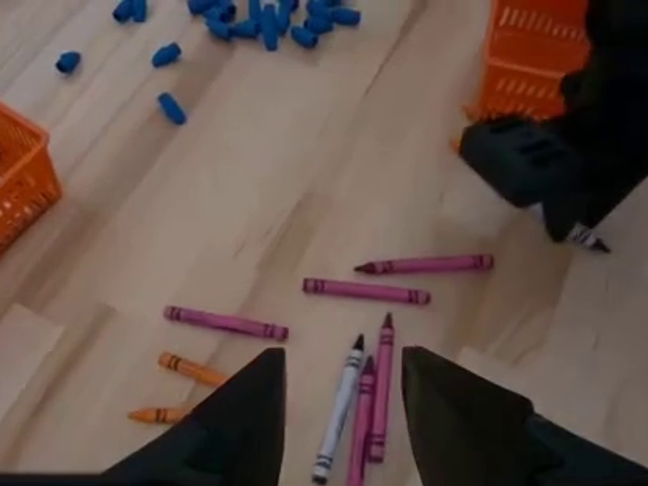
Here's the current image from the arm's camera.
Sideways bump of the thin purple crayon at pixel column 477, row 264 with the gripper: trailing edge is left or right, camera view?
left

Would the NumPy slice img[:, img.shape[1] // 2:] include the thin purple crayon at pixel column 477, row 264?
yes

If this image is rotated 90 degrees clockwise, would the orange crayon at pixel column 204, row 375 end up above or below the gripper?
above

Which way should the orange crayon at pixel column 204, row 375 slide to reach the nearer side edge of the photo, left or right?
left

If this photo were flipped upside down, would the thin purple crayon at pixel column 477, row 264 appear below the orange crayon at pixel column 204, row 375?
yes

